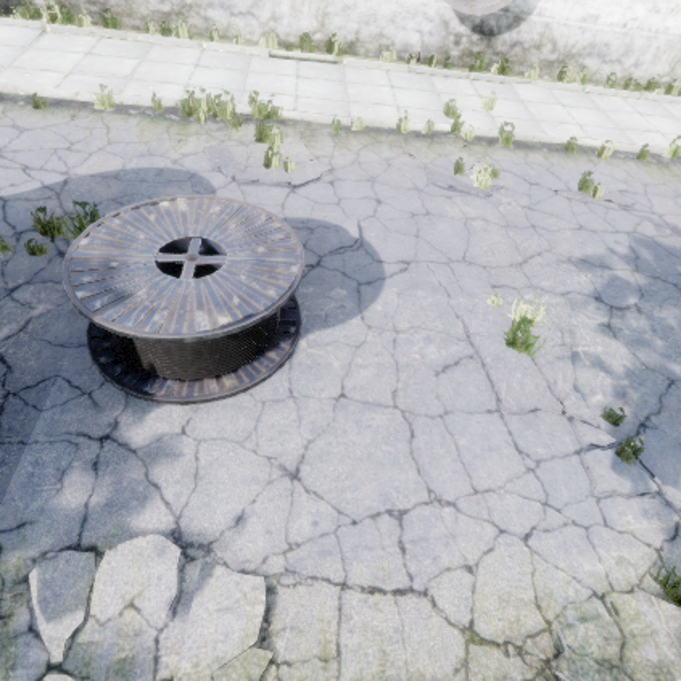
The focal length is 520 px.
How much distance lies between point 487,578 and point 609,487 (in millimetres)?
1489

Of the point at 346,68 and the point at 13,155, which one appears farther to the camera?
the point at 346,68

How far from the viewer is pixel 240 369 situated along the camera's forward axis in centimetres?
516

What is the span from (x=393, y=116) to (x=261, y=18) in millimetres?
4235

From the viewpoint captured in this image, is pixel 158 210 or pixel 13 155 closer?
pixel 158 210

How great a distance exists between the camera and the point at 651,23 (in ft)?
36.5

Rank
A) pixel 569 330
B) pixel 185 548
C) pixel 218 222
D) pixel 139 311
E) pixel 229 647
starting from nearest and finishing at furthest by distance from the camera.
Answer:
pixel 229 647 → pixel 185 548 → pixel 139 311 → pixel 218 222 → pixel 569 330

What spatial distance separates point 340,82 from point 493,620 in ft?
32.9

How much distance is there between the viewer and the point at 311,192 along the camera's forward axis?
7.49 metres

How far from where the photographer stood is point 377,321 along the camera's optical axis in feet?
19.1

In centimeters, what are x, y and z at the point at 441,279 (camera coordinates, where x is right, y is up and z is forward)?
(131, 80, 639)

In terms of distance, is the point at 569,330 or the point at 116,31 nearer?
the point at 569,330

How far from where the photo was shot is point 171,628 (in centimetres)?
374

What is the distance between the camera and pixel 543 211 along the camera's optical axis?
7721 mm

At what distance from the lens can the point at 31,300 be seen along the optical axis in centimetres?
564

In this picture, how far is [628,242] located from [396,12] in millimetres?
7635

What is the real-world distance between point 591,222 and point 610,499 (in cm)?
478

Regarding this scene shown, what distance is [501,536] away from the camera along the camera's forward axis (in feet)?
13.9

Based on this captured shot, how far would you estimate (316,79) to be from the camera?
34.2 feet

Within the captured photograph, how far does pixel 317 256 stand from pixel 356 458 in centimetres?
282

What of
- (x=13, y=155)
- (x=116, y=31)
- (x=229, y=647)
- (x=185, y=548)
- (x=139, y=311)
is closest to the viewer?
(x=229, y=647)

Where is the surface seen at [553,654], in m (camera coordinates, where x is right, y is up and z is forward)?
(1.52, -2.20, 3.71)

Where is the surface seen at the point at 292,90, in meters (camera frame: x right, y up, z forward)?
(-0.92, 4.95, 9.91)
